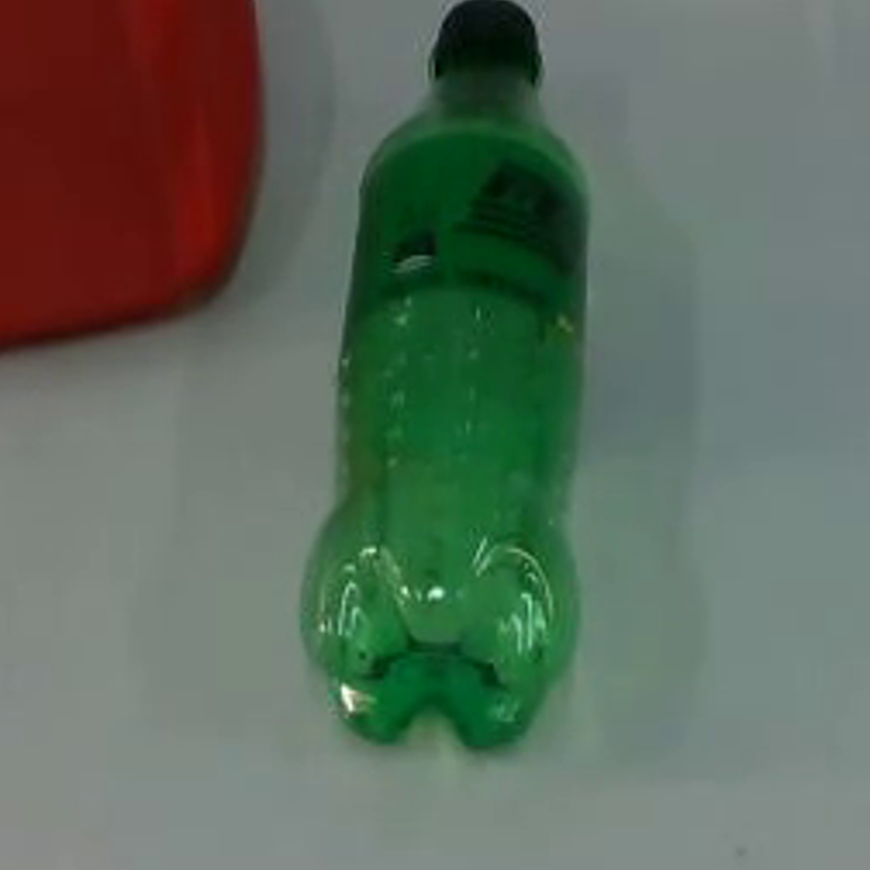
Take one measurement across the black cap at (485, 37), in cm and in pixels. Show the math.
Physical span ~ 2.7 cm
Opposite edges: (440, 36), (537, 40)
Span in pixels = sqrt((537 - 440)**2 + (40 - 36)**2) = 97 px
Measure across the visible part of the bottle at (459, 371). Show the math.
Physical span ~ 5.8 cm
Opposite edges: (340, 370), (582, 374)
Span in pixels = sqrt((582 - 340)**2 + (374 - 370)**2) = 242 px
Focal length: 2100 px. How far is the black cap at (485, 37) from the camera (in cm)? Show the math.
Distance = focal length * physical span / span in pixels = 2100 * 2.7 / 97 = 58.5 cm
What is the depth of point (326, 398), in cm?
56.4
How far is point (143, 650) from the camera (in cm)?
51.0
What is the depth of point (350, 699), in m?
0.469
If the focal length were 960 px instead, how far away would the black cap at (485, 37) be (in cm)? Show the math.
Distance = focal length * physical span / span in pixels = 960 * 2.7 / 97 = 26.7 cm
